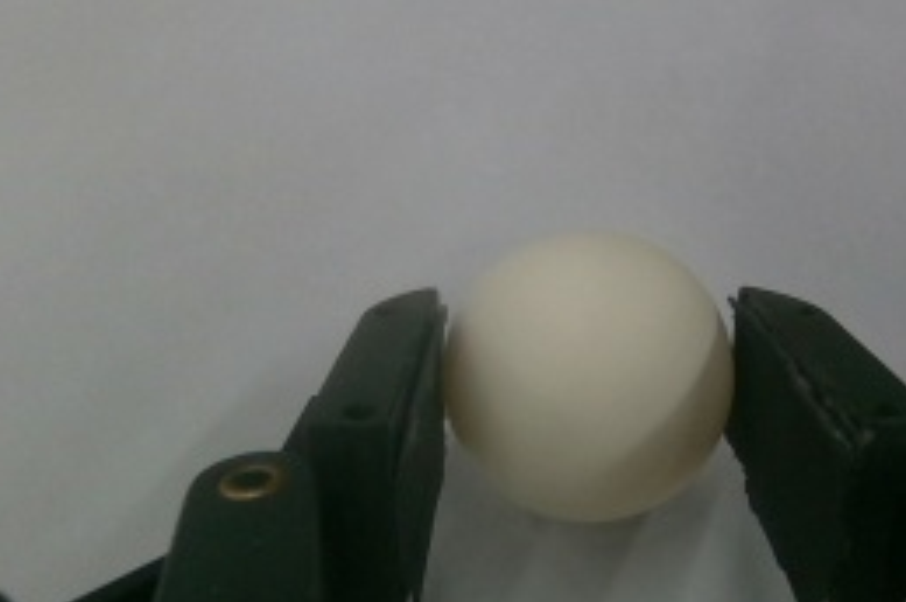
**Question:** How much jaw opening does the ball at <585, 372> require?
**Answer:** Best guess: 3.3 cm.

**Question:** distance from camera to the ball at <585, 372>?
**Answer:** Approximately 7.8 cm.

